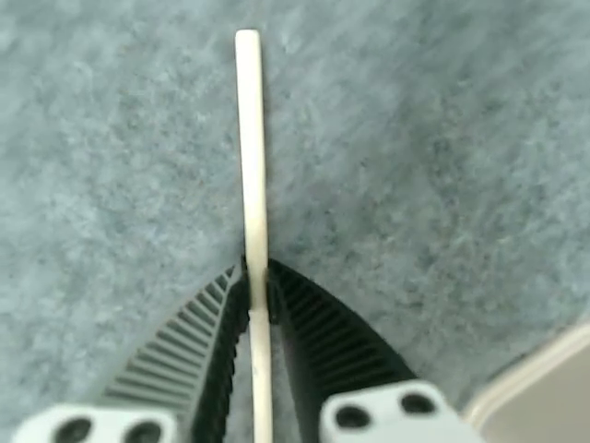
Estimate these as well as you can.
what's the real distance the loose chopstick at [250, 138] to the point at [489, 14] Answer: They're about 73 millimeters apart.
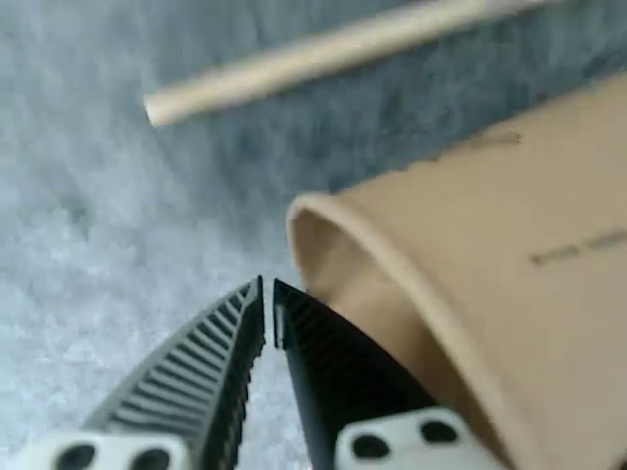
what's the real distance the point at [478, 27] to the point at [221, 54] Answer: They're about 59 millimeters apart.
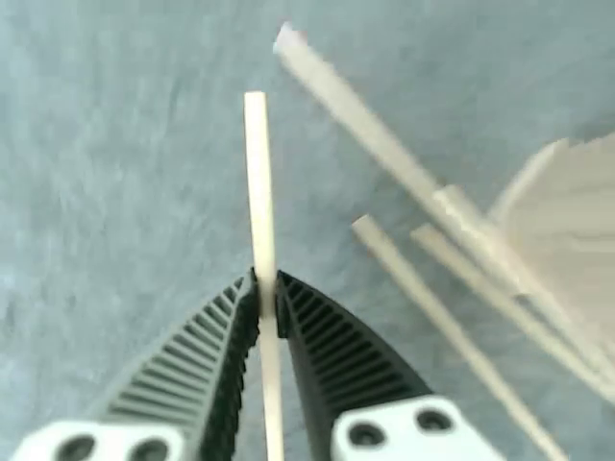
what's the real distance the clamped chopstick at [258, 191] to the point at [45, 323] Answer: They're about 139 millimeters apart.
